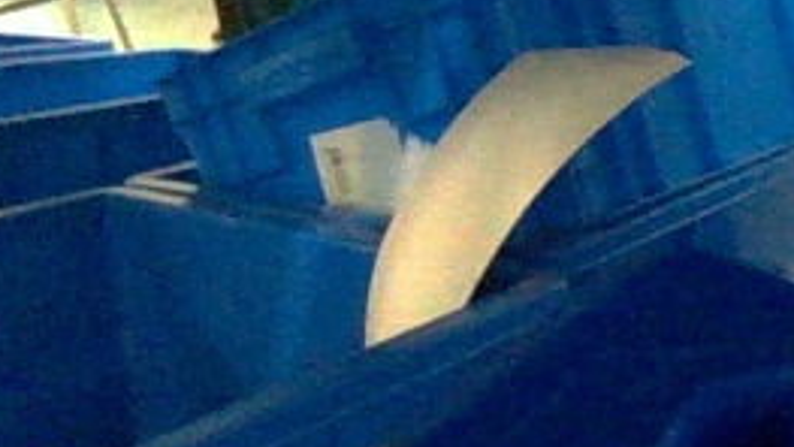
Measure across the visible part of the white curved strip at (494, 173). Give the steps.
Physical size ≈ 17.3 cm
Opposite edges: (366, 312), (610, 48)
Size in pixels = √((610 − 366)² + (312 − 48)²) = 359 px
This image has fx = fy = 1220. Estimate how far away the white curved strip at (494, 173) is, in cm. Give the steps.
Depth = focal length × physical size / size in pixels = 1220 × 17.3 / 359 = 58.8 cm
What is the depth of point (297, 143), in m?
0.731
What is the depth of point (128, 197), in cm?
71.6
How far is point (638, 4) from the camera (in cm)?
68.7
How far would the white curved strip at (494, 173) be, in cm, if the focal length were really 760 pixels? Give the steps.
Depth = focal length × physical size / size in pixels = 760 × 17.3 / 359 = 36.6 cm
